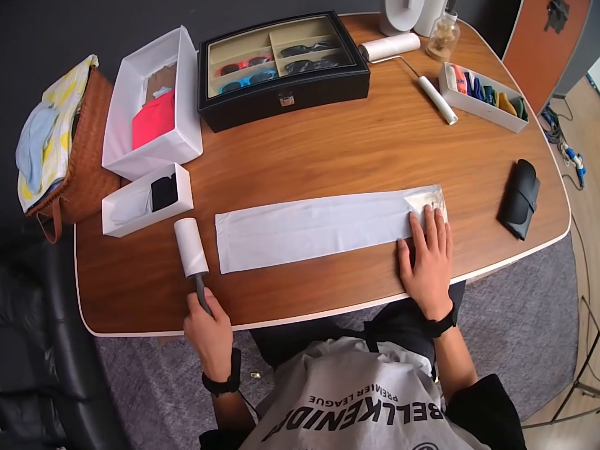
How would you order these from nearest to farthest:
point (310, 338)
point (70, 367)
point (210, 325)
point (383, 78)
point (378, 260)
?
point (210, 325) → point (378, 260) → point (383, 78) → point (310, 338) → point (70, 367)

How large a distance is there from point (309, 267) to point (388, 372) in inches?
8.82

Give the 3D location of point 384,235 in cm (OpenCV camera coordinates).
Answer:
(14.6, 1.7, 43.0)

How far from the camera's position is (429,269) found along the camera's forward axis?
0.37m

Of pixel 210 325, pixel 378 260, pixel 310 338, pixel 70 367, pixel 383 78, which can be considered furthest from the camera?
pixel 70 367

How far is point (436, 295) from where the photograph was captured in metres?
0.36

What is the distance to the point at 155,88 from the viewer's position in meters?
0.55

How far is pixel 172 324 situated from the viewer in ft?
1.59

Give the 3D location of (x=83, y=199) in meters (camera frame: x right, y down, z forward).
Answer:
(-0.484, -0.064, 0.425)

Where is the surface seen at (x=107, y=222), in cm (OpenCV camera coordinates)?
(-43.4, -1.1, 46.2)

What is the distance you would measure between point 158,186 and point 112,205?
5.00 inches

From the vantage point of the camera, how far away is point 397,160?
45.3cm

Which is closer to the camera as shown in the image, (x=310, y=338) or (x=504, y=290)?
(x=310, y=338)

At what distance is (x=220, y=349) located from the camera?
362 millimetres

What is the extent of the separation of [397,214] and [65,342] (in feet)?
5.42

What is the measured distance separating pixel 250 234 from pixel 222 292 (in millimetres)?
120

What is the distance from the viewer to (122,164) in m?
0.43

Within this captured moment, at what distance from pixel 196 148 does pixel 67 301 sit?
123.9cm

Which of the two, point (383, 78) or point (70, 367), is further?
point (70, 367)

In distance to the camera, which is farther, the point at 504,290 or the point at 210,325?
the point at 504,290

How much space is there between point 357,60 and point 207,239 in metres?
0.45

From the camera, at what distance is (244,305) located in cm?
44.0

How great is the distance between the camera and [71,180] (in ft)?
1.19
